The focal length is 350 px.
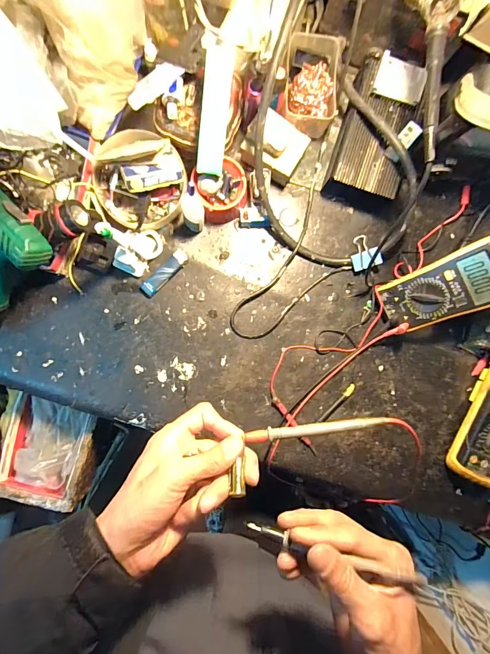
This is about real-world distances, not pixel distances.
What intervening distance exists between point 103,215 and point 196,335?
0.715 ft

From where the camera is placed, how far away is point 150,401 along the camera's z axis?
1.742ft

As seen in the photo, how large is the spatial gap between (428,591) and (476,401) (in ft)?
2.00

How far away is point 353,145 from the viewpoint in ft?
1.64

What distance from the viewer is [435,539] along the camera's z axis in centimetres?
87.0

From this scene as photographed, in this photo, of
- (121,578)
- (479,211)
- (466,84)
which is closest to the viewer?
(121,578)

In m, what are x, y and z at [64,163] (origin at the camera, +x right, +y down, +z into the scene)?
(-0.262, -0.238, 0.505)

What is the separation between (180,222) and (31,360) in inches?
12.13

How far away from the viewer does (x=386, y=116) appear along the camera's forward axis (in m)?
0.50

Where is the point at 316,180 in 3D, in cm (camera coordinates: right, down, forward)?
(11.3, -23.0, 54.7)

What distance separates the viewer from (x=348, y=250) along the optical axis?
55.7 cm

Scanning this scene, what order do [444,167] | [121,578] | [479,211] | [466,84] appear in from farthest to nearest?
1. [479,211]
2. [444,167]
3. [466,84]
4. [121,578]

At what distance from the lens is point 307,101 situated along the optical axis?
49.8 cm

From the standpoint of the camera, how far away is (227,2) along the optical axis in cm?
43.8

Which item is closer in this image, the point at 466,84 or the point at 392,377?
the point at 466,84

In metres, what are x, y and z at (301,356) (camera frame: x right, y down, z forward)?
(0.089, 0.047, 0.550)

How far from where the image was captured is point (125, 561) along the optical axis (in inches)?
10.50

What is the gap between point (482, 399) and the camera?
538 millimetres

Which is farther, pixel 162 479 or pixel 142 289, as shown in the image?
pixel 142 289

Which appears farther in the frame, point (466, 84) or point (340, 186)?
point (340, 186)

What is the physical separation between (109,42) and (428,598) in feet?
4.00

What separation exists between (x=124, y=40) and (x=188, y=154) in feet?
0.47

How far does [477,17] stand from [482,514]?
2.177 feet
